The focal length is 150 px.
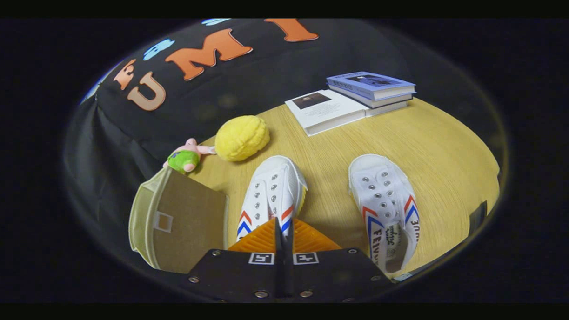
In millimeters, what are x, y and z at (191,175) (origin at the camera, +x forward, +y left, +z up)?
(488, 345, -60)

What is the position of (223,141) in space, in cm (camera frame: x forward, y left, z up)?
(34.8, 14.9, 5.2)

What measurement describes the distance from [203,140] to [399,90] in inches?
36.97

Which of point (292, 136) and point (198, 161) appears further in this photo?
point (198, 161)

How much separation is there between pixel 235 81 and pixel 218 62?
0.486 ft

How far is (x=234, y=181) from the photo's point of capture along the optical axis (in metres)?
0.362

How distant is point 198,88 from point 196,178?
0.494 m

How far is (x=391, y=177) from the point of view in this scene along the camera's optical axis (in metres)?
0.167

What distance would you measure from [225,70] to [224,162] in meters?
0.486

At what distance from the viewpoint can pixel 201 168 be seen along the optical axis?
490mm

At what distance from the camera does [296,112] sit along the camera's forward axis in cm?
44.2

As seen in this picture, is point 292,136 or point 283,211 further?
point 292,136

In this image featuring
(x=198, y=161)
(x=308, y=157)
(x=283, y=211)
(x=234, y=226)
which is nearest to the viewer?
(x=283, y=211)

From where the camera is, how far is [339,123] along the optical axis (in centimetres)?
35.8

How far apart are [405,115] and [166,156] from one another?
4.052 ft

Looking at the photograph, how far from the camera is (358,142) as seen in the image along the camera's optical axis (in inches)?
11.65

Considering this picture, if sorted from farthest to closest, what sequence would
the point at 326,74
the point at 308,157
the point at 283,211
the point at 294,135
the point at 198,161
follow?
the point at 326,74, the point at 198,161, the point at 294,135, the point at 308,157, the point at 283,211

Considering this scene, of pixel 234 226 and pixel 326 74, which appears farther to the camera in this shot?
pixel 326 74

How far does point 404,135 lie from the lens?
0.254 meters

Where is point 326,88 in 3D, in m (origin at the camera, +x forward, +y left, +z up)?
(0.668, -0.208, 0.413)

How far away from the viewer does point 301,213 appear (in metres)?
0.234

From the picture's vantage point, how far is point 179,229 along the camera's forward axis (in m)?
0.172

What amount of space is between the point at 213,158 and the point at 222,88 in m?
0.399
